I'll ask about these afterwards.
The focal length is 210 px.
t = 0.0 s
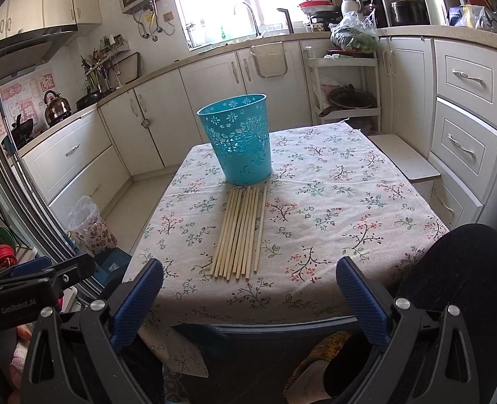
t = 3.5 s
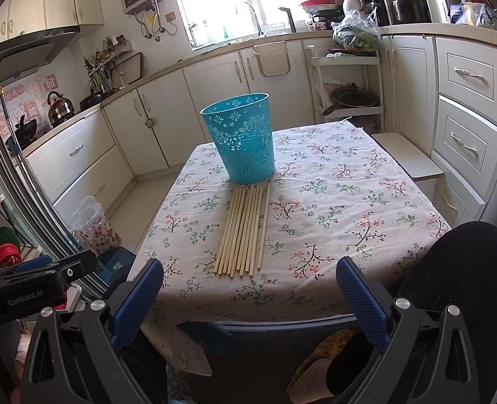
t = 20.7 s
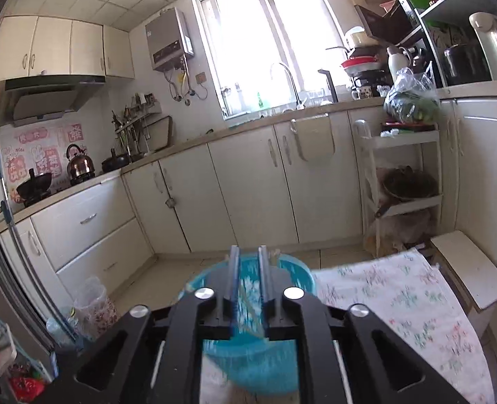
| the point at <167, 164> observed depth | 1.23 m. |
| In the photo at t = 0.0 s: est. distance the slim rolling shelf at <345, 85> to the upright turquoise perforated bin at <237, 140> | 1.06 m. |
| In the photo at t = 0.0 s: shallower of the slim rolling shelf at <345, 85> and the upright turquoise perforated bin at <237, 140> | The upright turquoise perforated bin. |
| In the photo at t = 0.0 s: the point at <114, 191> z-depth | 1.39 m. |
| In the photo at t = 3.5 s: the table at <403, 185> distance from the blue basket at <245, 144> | 0.30 m. |
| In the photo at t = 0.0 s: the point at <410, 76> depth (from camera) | 0.56 m. |
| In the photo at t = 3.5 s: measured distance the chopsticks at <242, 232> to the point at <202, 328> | 0.29 m. |
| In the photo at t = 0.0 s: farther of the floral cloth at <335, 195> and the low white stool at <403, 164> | The low white stool. |
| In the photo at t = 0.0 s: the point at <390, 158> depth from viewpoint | 0.67 m. |
